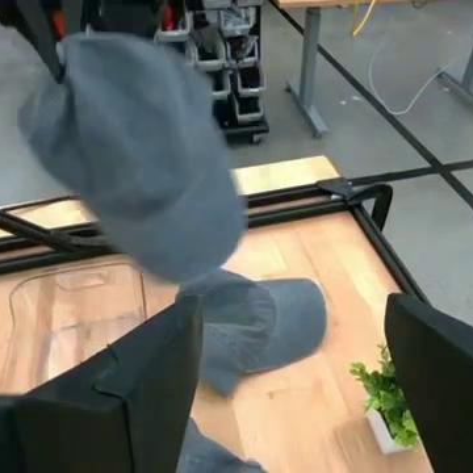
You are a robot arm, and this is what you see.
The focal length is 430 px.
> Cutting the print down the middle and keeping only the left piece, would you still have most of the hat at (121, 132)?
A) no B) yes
B) yes
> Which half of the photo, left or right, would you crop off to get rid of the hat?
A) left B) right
A) left
